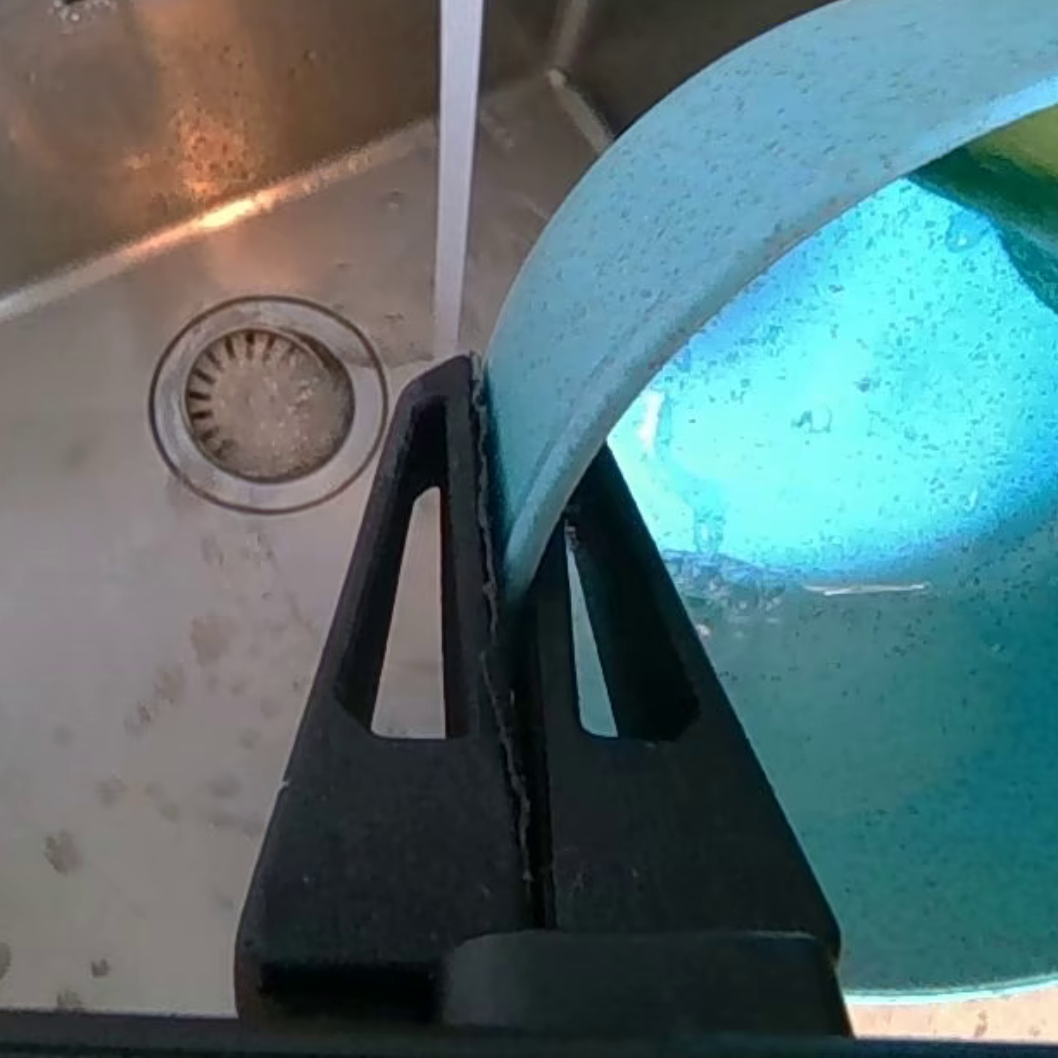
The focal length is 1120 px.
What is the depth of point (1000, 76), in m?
0.08
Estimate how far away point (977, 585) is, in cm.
16.0
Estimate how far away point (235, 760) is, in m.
0.50
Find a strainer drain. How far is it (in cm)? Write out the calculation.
Position in the image: (268, 390)
Endpoints: (268, 297), (268, 511)
Apparent span = 511 − 297 = 214 px
Real span ≈ 11.3 cm
Distance = focal length × real span / apparent span = 1120 × 11.3 / 214 = 59.1 cm
